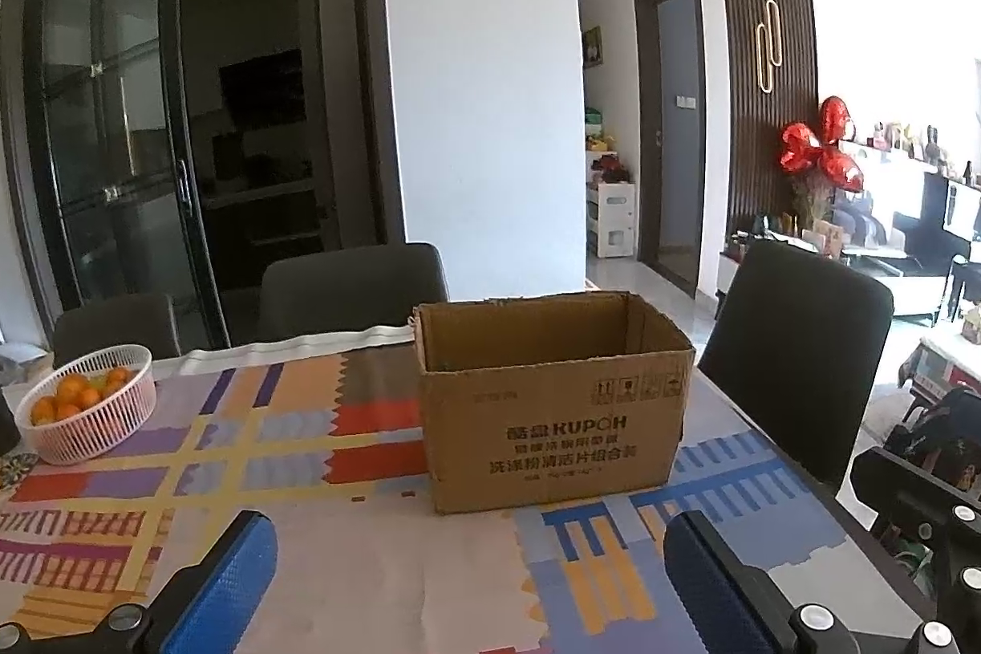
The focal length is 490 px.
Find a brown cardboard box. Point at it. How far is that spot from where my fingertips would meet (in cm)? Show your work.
Where the fingertips would meet: at (469, 505), depth ≈ 13.1 cm
Brown cardboard box: at (553, 398), depth ≈ 38.7 cm
Ahead = object depth − fingertip depth = 38.7 − 13.1 = 25.6 cm
Right of the fingertips ≈ 6.7 cm
Down from the fingertips ≈ -1.8 cm
Total distance = √(ahead² + right² + down²) = √(25.6² + 6.7² + (-1.8)²) = 26.5 cm
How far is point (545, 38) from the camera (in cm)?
125.6
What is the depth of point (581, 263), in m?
1.639
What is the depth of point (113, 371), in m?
0.615
